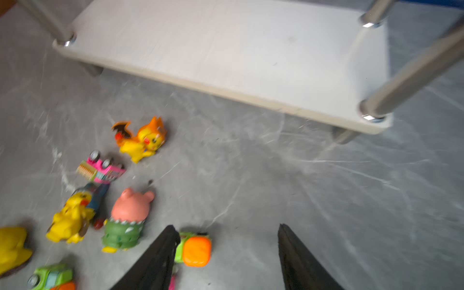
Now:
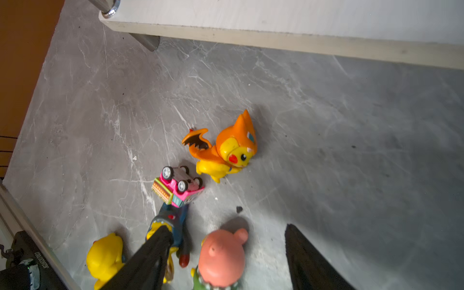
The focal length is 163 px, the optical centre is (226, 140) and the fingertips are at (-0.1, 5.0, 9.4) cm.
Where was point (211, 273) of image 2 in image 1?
[121, 212]
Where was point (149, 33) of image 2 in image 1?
[96, 64]
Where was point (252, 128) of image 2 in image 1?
[162, 126]
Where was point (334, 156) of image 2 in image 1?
[208, 144]
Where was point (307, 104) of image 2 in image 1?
[197, 117]
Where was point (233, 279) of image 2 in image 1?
[139, 218]
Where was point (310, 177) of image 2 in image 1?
[196, 156]
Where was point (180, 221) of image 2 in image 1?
[100, 194]
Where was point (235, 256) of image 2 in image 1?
[142, 203]
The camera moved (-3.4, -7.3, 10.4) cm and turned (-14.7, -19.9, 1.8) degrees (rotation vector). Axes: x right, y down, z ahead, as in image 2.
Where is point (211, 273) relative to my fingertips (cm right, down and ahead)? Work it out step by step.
In image 1: (121, 212)
Lens distortion: small
Corrected for the turn = (121, 212) rotated by (14.7, 19.9, -1.8) degrees = (194, 162)
Parallax in y = 162 - 273 = -111 px
Pixels from centre = 162 - 140 = 22 px
Depth = (focal length · move down - pixels from centre · move ahead) / parallax = (163 · (-7.3) - 22 · 10.4) / (-111) = (-1189.9 - 228.8) / (-111) = -1418.7 / (-111) = 12.8 cm
Right of the camera ≈ -1.2 cm
Down from the camera ≈ 9.8 cm
Offset = (right, down, depth) - fingertips = (-1.2, 9.8, 12.8) - (-0.1, 5.0, 9.4) = (-1.1, 4.8, 3.4) cm
Between the fingers? no
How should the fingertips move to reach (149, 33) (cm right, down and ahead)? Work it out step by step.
In image 1: (96, 64)
Lens distortion: small
Corrected for the turn = (96, 64) rotated by (14.7, 19.9, -1.8) degrees = (157, 31)
Parallax in x = 157 - 149 = 8 px, too small to triangulate
Estimated depth ≈ 17.7 cm
Right of the camera ≈ -8.3 cm
Down from the camera ≈ -10.9 cm
Offset = (right, down, depth) - fingertips = (-8.3, -10.9, 17.7) - (-0.1, 5.0, 9.4) = (-8.2, -15.9, 8.3) cm
Between the fingers? no
